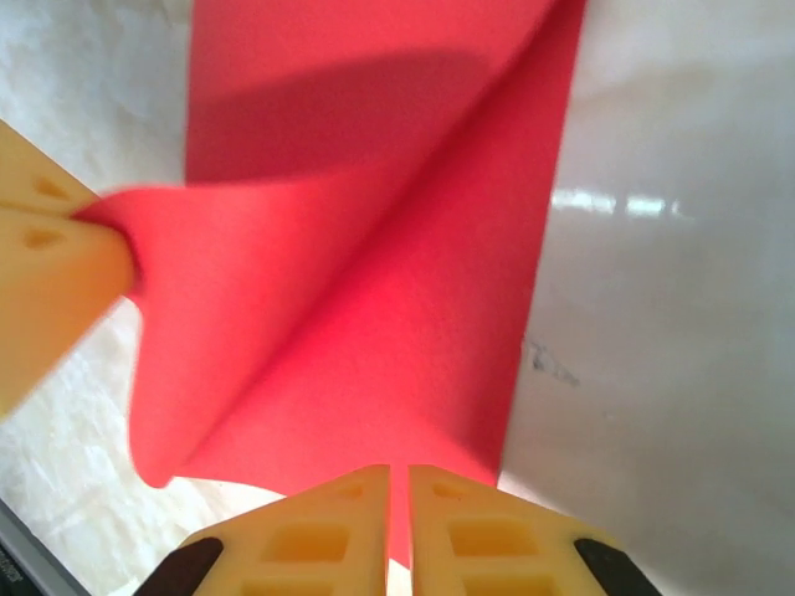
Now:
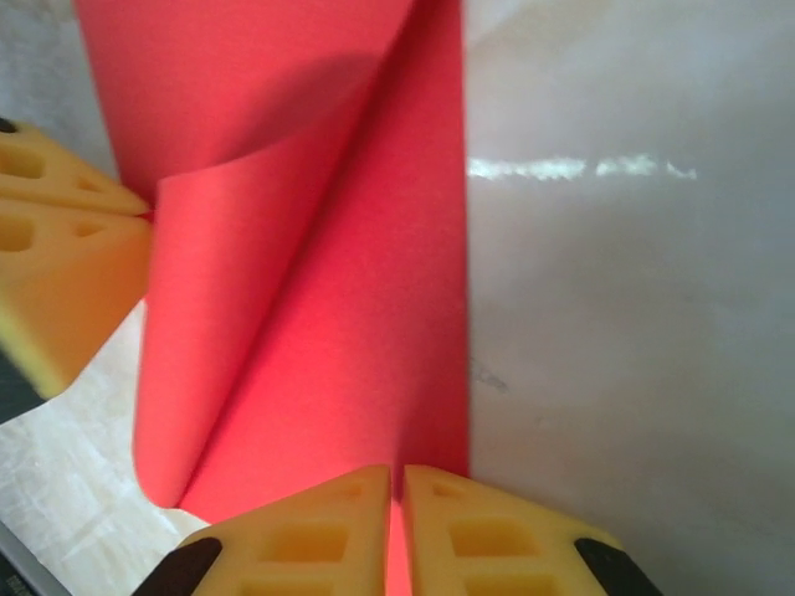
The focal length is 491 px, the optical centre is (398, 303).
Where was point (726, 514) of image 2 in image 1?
[762, 500]
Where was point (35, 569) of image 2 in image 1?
[27, 542]
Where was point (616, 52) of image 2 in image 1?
[711, 117]
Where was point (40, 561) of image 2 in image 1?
[33, 533]
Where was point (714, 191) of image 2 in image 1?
[781, 235]
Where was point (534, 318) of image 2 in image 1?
[610, 325]
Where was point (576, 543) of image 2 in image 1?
on the gripper
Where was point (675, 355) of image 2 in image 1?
[732, 364]
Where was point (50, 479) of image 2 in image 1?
[65, 451]
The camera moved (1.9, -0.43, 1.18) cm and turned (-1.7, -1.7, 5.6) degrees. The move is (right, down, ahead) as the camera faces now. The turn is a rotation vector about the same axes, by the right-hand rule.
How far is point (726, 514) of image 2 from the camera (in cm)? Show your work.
In image 1: (762, 500)
Lens distortion: small
Without the rotation = (762, 500) rotated by (1.7, 1.7, -5.6) degrees = (798, 450)
Disparity in x = 798 − 726 = 72 px
Pixels from centre = 798 − 398 = 400 px
Depth = (focal length × move right − pixels from centre × move ahead) ÷ disparity = (491 × 1.9 − 400 × 1.18) ÷ 72 = (932.9 − 472) ÷ 72 = 460.9 ÷ 72 = 6.4 cm
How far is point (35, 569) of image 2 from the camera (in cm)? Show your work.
In image 1: (27, 542)
Lens distortion: small
Without the rotation = (27, 542) rotated by (1.7, 1.7, -5.6) degrees = (78, 552)
Disparity in x = 78 − 35 = 43 px
Pixels from centre = 78 − 398 = -320 px
Depth = (focal length × move right − pixels from centre × move ahead) ÷ disparity = (491 × 1.9 − (-320) × 1.18) ÷ 43 = (932.9 − (-377.6)) ÷ 43 = 1310.5 ÷ 43 = 30.5 cm
